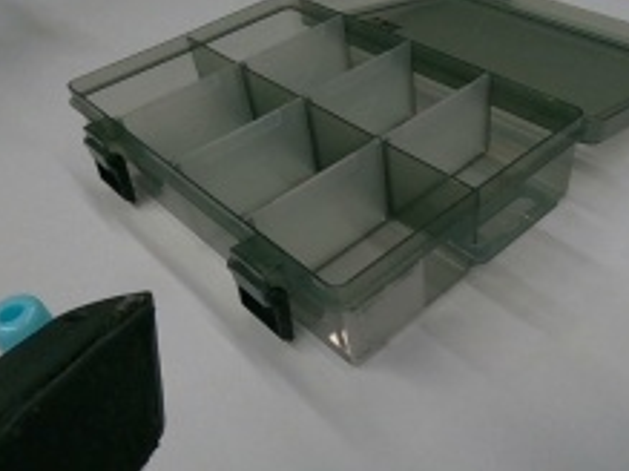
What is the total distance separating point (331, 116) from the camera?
0.26 m

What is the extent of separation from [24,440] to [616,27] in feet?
1.26

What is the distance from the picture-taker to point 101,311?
8.2cm

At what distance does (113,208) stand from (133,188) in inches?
0.59

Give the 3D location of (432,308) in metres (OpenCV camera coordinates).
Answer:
(0.044, 0.027, 0.227)

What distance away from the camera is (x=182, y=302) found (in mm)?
252

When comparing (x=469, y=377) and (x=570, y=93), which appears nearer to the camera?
(x=469, y=377)

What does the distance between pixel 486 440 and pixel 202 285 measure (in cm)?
12.9

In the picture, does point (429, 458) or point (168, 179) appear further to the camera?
point (168, 179)

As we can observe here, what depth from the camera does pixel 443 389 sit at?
20.1 centimetres

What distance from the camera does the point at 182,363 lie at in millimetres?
229

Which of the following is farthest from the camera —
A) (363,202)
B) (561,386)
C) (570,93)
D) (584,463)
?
(570,93)

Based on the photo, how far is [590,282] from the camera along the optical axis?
0.22 metres

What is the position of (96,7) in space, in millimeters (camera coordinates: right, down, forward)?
(-160, -170, 502)

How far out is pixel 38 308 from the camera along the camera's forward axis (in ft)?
0.69

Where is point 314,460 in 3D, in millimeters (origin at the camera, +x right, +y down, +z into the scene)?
(0, 69, 190)

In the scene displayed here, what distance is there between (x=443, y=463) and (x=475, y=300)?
0.07m

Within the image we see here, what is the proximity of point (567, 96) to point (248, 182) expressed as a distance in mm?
170

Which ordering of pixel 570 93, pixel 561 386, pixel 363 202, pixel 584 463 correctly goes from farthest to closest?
pixel 570 93, pixel 363 202, pixel 561 386, pixel 584 463

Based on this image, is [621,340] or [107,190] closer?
[621,340]

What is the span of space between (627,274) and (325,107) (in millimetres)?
146

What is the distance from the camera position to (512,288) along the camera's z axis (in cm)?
22.8

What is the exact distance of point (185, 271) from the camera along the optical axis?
10.44 inches
